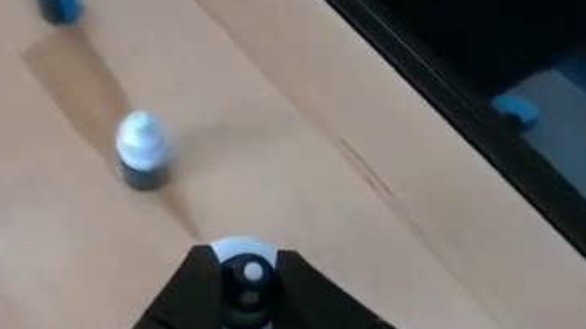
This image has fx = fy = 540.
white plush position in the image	white plush not visible
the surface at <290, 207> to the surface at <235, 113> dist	1.9 inches
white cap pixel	<249, 276>
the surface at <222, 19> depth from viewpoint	9.9 inches
